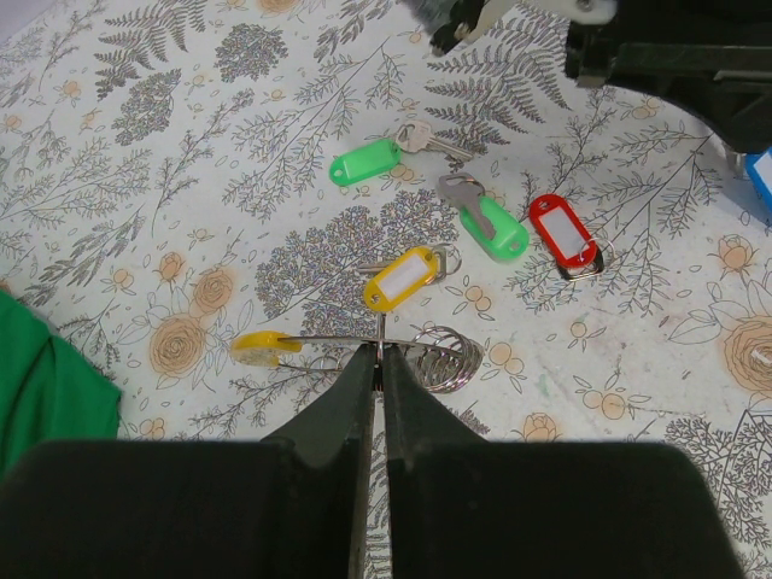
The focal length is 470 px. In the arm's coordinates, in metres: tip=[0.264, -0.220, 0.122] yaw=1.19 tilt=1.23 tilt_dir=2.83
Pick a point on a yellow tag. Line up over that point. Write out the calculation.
Yellow tag: pixel (416, 268)
Going straight down, the gripper lands at: (418, 400)
Error right in the image ≈ 0.002 m
Error up in the image ≈ 0.074 m
Image right, in the arm's axes = (cos(yaw), sin(yaw)) = (cos(1.19), sin(1.19)) = (0.372, 0.928)
Image up, in the arm's axes = (-sin(yaw), cos(yaw)) = (-0.928, 0.372)
Move = error right × image right + error up × image up = 0.002 × (0.372, 0.928) + 0.074 × (-0.928, 0.372) = (-0.068, 0.029) m
Target = tip + move = (0.264, -0.220) + (-0.068, 0.029) = (0.196, -0.191) m
Length of the move = √((-0.068)² + 0.029²) = 0.074 m
Lined up to begin with (within 0.02 m)? 0.074 ≥ 0.02, so no
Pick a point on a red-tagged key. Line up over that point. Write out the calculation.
Red-tagged key: pixel (556, 222)
Going straight down, the gripper lands at: (418, 400)
Error right in the image ≈ 0.081 m
Error up in the image ≈ 0.095 m
Image right, in the arm's axes = (cos(yaw), sin(yaw)) = (cos(1.19), sin(1.19)) = (0.372, 0.928)
Image up, in the arm's axes = (-sin(yaw), cos(yaw)) = (-0.928, 0.372)
Move = error right × image right + error up × image up = 0.081 × (0.372, 0.928) + 0.095 × (-0.928, 0.372) = (-0.058, 0.111) m
Target = tip + move = (0.264, -0.220) + (-0.058, 0.111) = (0.206, -0.109) m
Length of the move = √((-0.058)² + 0.111²) = 0.125 m
Lined up to begin with (within 0.02 m)? 0.125 ≥ 0.02, so no
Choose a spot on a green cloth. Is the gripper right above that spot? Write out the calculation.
Green cloth: pixel (54, 397)
Going straight down, the gripper lands at: (418, 400)
Error right in the image ≈ -0.216 m
Error up in the image ≈ 0.005 m
Image right, in the arm's axes = (cos(yaw), sin(yaw)) = (cos(1.19), sin(1.19)) = (0.372, 0.928)
Image up, in the arm's axes = (-sin(yaw), cos(yaw)) = (-0.928, 0.372)
Move = error right × image right + error up × image up = -0.216 × (0.372, 0.928) + 0.005 × (-0.928, 0.372) = (-0.085, -0.199) m
Target = tip + move = (0.264, -0.220) + (-0.085, -0.199) = (0.179, -0.419) m
Length of the move = √((-0.085)² + (-0.199)²) = 0.216 m
Lined up (within 0.02 m)? 0.216 ≥ 0.02, so no
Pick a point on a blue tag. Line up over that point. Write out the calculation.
Blue tag: pixel (754, 165)
Going straight down, the gripper lands at: (418, 400)
Error right in the image ≈ 0.176 m
Error up in the image ≈ 0.108 m
Image right, in the arm's axes = (cos(yaw), sin(yaw)) = (cos(1.19), sin(1.19)) = (0.372, 0.928)
Image up, in the arm's axes = (-sin(yaw), cos(yaw)) = (-0.928, 0.372)
Move = error right × image right + error up × image up = 0.176 × (0.372, 0.928) + 0.108 × (-0.928, 0.372) = (-0.035, 0.204) m
Target = tip + move = (0.264, -0.220) + (-0.035, 0.204) = (0.229, -0.016) m
Length of the move = √((-0.035)² + 0.204²) = 0.207 m
Lined up to begin with (within 0.02 m)? 0.207 ≥ 0.02, so no
